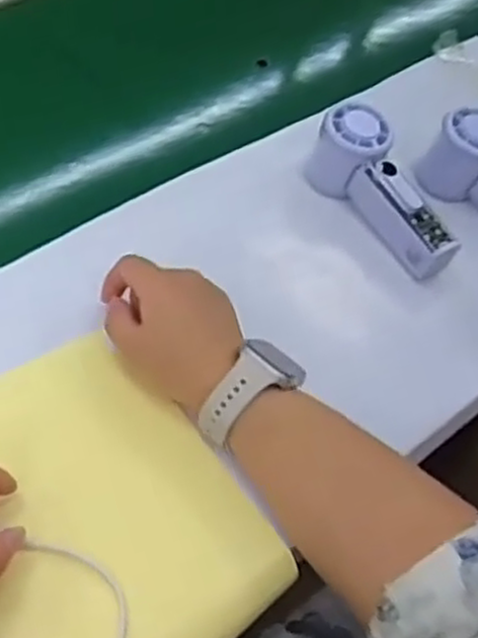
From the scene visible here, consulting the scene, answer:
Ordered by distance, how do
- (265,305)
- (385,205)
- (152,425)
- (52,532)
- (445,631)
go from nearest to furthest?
(445,631)
(52,532)
(152,425)
(385,205)
(265,305)

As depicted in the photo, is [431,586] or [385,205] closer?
[431,586]

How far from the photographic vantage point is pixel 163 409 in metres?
0.489

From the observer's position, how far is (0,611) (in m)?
0.398

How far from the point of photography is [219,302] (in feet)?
1.659

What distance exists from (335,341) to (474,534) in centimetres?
27.1

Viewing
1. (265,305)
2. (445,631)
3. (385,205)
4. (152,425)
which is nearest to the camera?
(445,631)

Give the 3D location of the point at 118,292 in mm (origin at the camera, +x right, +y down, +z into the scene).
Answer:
(-86, -18, 521)

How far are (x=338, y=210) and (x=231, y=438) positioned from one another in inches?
9.88

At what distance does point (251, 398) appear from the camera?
459mm

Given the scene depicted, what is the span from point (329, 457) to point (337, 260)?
0.225 meters

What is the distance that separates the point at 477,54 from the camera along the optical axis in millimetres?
1370

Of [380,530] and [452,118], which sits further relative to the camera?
[452,118]

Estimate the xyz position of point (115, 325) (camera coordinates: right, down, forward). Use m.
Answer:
(-0.084, 0.005, 0.495)

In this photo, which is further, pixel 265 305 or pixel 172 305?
pixel 265 305

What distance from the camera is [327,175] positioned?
647mm

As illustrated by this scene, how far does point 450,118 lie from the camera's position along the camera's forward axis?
2.168 ft

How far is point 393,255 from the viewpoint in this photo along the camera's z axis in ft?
2.014

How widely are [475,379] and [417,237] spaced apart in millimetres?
118

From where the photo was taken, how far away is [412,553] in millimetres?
437

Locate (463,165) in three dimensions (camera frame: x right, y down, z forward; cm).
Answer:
(18.4, -12.5, 66.2)

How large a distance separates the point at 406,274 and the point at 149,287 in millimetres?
222

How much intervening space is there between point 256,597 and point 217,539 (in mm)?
41
